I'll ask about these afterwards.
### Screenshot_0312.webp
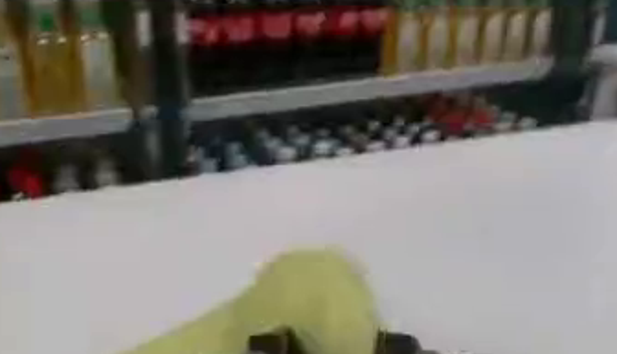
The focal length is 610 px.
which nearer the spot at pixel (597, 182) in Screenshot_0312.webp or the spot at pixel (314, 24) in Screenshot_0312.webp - the spot at pixel (597, 182) in Screenshot_0312.webp
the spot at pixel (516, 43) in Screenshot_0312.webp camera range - 1.403 m
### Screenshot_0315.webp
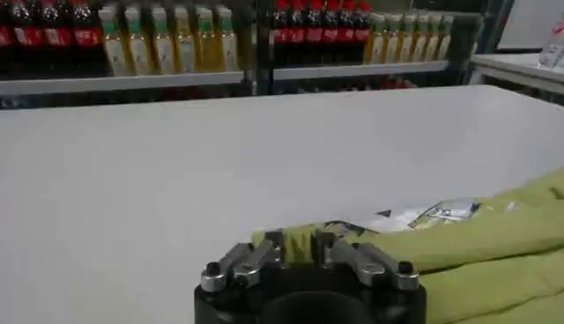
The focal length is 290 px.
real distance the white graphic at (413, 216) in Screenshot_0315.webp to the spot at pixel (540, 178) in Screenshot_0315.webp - 0.225 m
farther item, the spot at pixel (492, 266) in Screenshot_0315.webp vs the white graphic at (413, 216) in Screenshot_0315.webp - the white graphic at (413, 216) in Screenshot_0315.webp
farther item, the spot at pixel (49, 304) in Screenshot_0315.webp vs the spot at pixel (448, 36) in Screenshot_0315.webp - the spot at pixel (448, 36) in Screenshot_0315.webp
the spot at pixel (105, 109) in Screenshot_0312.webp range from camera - 1.035 m
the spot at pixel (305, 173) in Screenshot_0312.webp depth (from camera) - 0.628 m
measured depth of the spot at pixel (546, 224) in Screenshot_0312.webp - 0.532 m
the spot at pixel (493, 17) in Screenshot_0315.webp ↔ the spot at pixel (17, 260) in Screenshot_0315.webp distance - 2.837 m
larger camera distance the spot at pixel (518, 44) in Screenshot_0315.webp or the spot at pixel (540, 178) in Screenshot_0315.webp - the spot at pixel (518, 44) in Screenshot_0315.webp
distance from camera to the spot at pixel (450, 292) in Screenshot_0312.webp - 0.427 m
